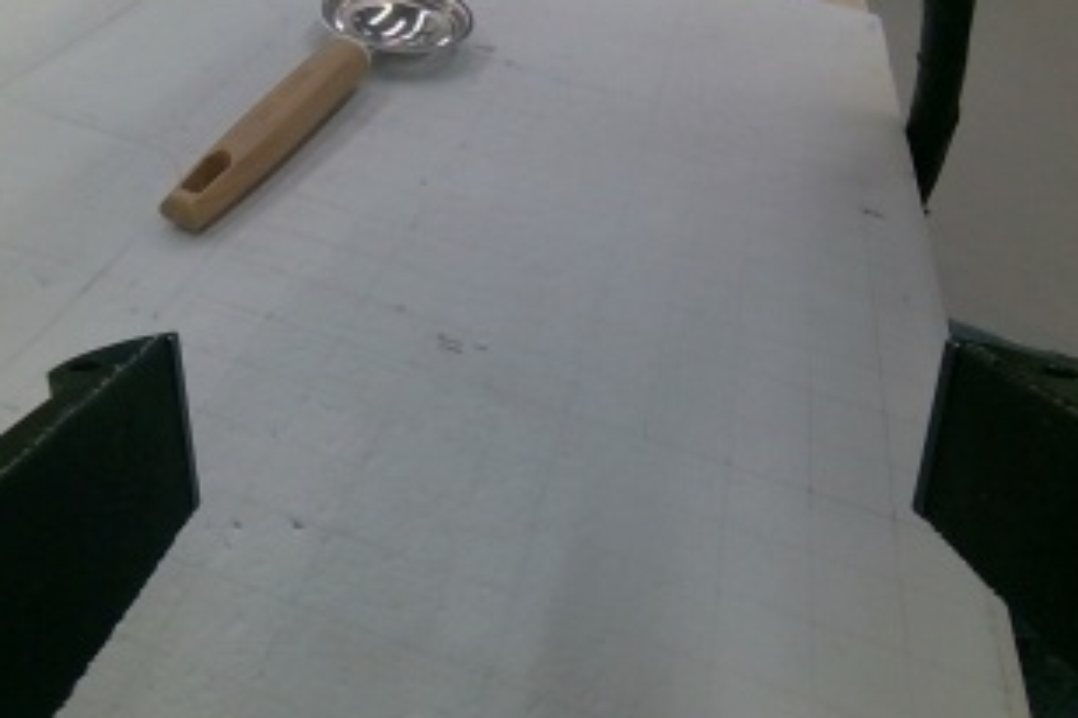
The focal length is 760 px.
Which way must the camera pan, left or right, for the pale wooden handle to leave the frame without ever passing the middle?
Right.

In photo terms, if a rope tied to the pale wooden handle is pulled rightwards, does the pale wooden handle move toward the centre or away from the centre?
Toward the centre.

